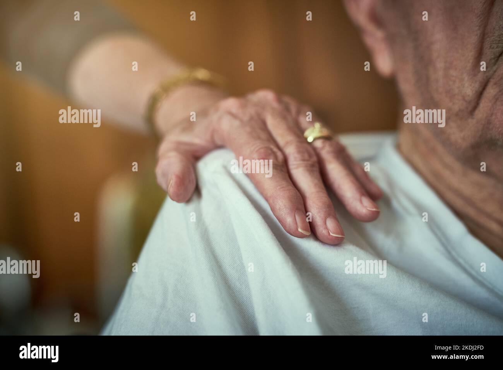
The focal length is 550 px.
Work out how far the gold bracelet at [177, 83] is from the surface at [264, 167].
Answer:
6.6in
What is the depth value of the gold bracelet at [177, 83]?
Answer:
17.8in
What depth does the camera see the surface at [264, 167] at?
Answer:
12.5in
The surface at [406, 71] nearer to the lens than the surface at [43, 3]?
Answer:
yes
Find the distance between the surface at [43, 3] and the surface at [295, 228].
Answer:
14.8in
For this image, determine the depth of the surface at [295, 228].
Answer:
11.6in
